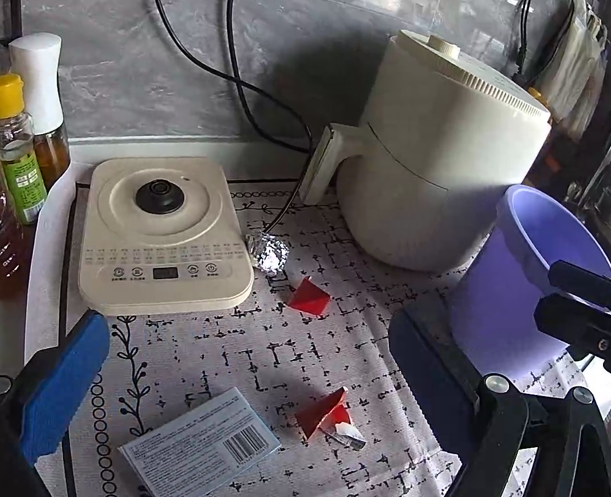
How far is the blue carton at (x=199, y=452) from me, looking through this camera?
It's roughly 22.1 cm from the lens.
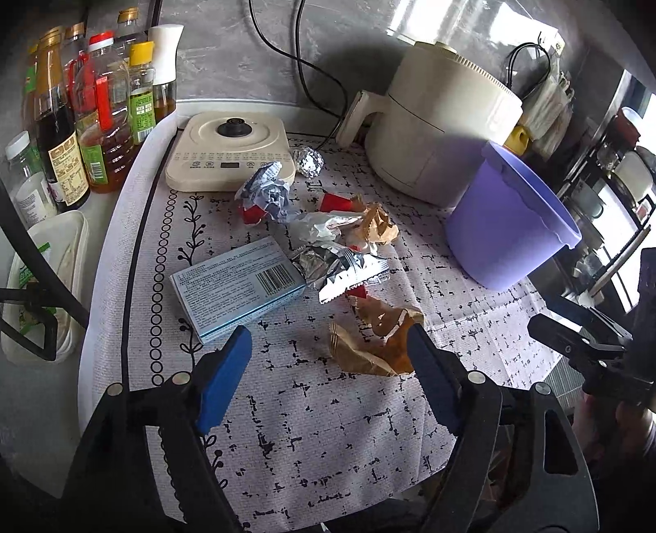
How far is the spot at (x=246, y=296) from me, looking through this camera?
It's roughly 19.7 cm from the lens.
